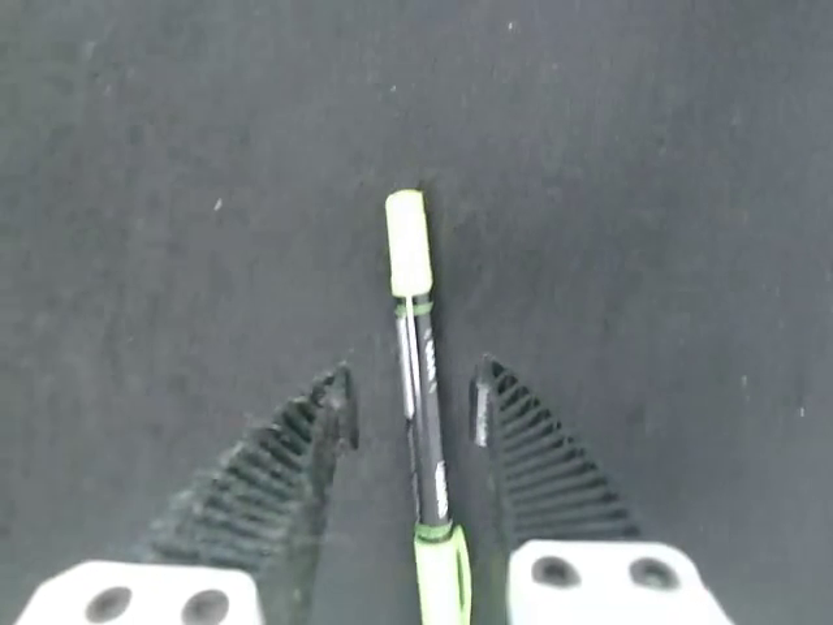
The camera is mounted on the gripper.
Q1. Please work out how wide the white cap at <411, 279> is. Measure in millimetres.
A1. 10

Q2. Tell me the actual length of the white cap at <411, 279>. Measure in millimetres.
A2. 28

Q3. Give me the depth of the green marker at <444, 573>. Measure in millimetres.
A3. 177

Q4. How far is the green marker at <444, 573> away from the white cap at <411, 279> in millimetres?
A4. 89

